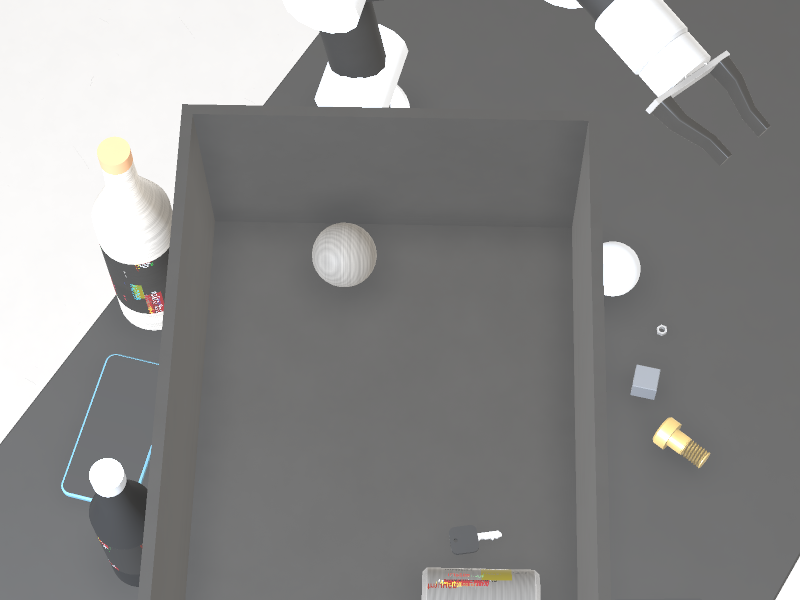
Looking through the camera, the bottle at <133, 234> is about one hundred seventy-six centimetres away.
Seen from the camera, the phone at <115, 424> lies at a depth of one hundred eighty-eight centimetres.
The camera sees the ball at <619, 268> at a depth of one hundred ninety centimetres.
The spot at pixel <290, 43> appears at a camera distance of two hundred eighty-six centimetres.
Seen from the camera, the bolt at <679, 442> lies at a depth of one hundred eighty-five centimetres.
The real-world distance between the ball at <619, 268> and the bottle at <133, 234> is approximately fifty centimetres.
The distance from the phone at <115, 424> to the spot at pixel <351, 464> is twenty-four centimetres.
